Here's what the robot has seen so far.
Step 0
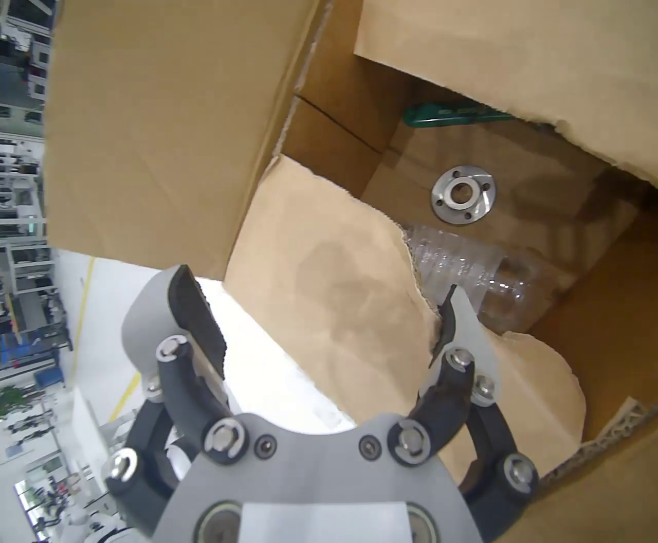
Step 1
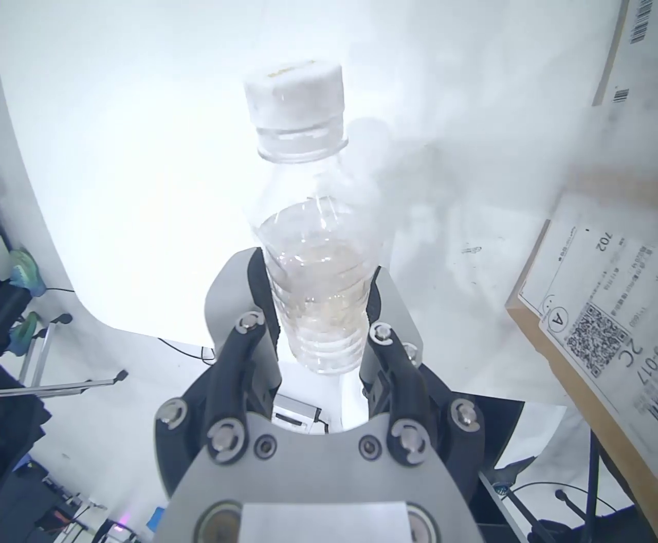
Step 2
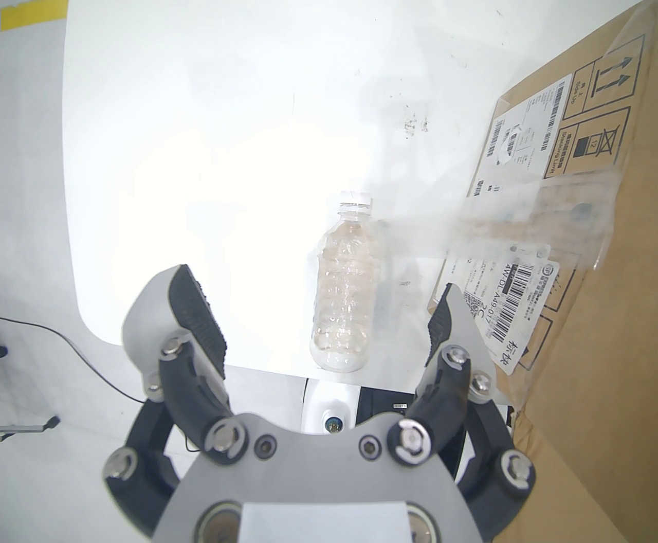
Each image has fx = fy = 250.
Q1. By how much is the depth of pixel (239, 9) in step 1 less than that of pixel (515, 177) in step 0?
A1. 75 millimeters.

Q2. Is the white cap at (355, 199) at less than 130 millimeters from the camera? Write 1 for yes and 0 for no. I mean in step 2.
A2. 0

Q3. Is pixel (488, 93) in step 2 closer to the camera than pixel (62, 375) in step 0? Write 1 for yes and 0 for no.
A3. 1

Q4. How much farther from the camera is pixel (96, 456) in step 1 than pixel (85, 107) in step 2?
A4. 1938 millimeters.

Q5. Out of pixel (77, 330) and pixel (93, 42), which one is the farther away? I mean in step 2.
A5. Pixel (77, 330).

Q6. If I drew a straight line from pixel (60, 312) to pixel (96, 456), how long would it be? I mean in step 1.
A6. 1936 millimeters.

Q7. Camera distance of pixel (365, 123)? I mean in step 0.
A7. 218 millimeters.

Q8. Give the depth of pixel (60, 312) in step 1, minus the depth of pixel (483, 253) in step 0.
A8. 1085 millimeters.

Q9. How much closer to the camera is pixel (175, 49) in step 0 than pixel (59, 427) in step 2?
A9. 1095 millimeters.

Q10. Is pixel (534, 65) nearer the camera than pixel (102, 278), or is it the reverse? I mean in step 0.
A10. Pixel (534, 65).

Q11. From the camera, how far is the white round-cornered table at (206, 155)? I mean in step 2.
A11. 264 millimeters.

